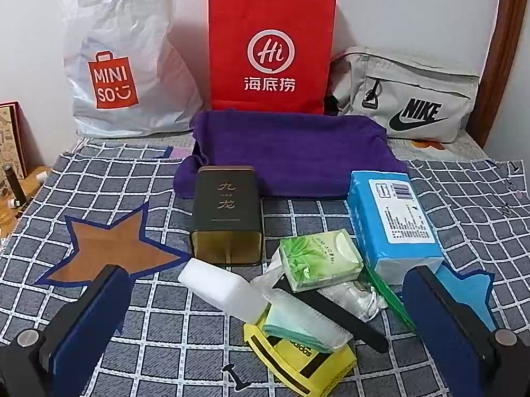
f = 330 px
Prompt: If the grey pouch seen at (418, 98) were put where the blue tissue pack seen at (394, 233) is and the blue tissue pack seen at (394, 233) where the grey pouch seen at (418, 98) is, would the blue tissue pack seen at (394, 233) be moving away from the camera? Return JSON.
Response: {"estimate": "yes"}

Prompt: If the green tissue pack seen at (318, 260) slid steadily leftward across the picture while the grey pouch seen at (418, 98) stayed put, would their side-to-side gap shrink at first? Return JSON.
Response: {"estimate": "no"}

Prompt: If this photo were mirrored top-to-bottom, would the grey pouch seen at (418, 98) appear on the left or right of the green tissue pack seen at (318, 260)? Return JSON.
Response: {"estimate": "right"}

